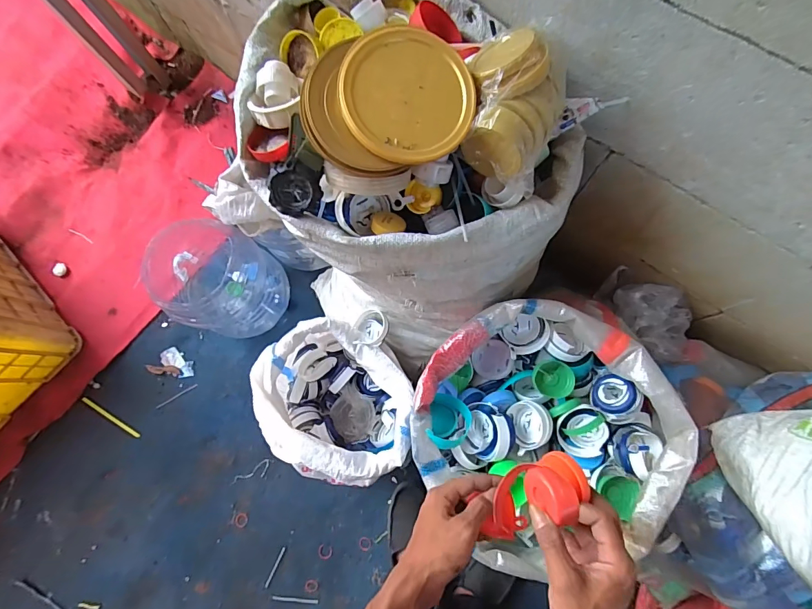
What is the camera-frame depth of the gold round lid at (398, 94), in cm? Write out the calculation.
Opposite edges: (406, 25), (406, 165)
Physical span parallel to the image plane ~ 13.3 cm
Span in the image = 165 - 25 = 140 px
Focal length ~ 410 px
Distance from the camera = focal length * physical span / span in the image = 410 * 13.3 / 140 = 39.0 cm
